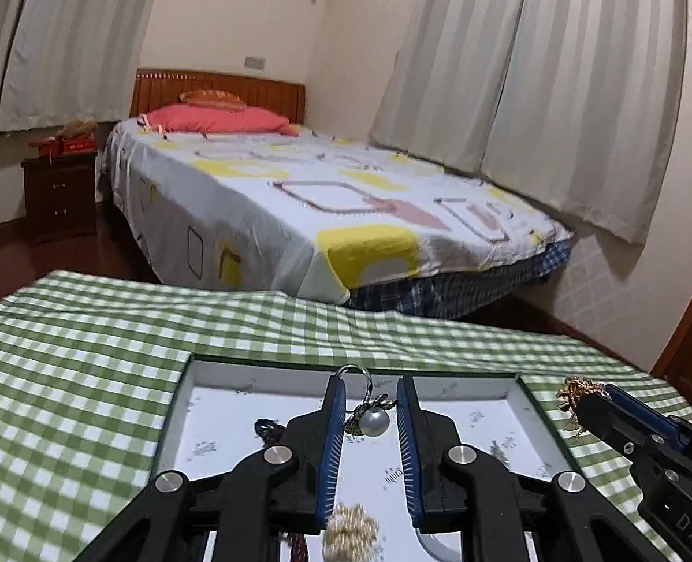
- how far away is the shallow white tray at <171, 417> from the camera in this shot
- About 22.9 centimetres
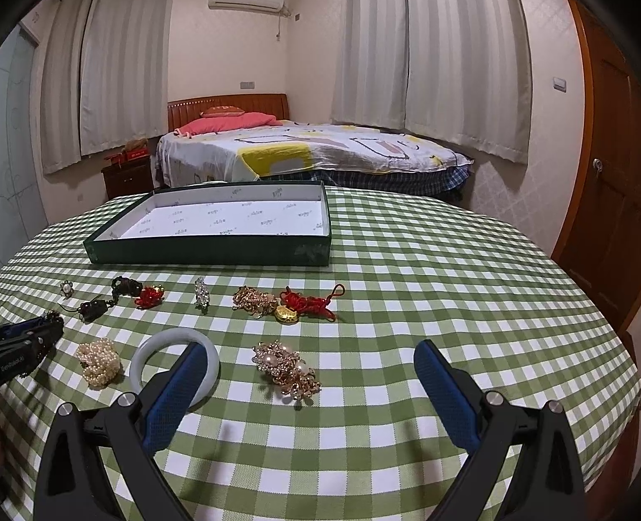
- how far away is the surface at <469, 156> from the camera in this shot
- About 137.5 centimetres
